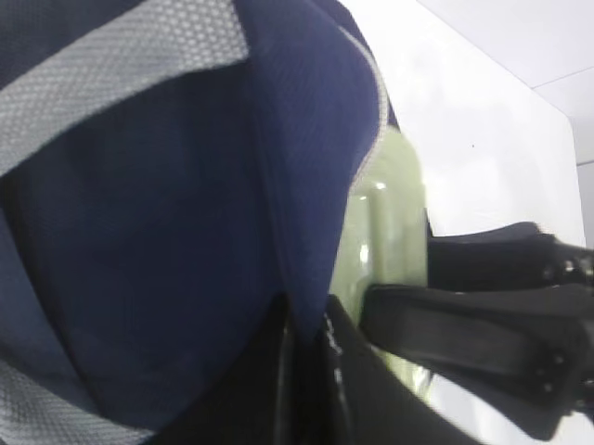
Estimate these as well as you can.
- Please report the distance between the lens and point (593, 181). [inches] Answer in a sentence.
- Point (593, 181) appears at a camera distance of 31.3 inches.
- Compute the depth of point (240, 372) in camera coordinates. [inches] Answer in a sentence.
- The depth of point (240, 372) is 3.4 inches.
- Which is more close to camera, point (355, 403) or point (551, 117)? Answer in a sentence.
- Of point (355, 403) and point (551, 117), nearest the camera position is point (355, 403).
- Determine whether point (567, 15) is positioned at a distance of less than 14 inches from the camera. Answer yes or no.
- No.
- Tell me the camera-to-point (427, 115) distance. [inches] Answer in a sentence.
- Point (427, 115) is at a depth of 21.1 inches.
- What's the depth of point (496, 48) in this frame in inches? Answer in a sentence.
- The distance between the lens and point (496, 48) is 26.2 inches.
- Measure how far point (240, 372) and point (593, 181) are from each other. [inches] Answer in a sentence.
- Taking depth into account, point (240, 372) and point (593, 181) are 34.7 inches apart.
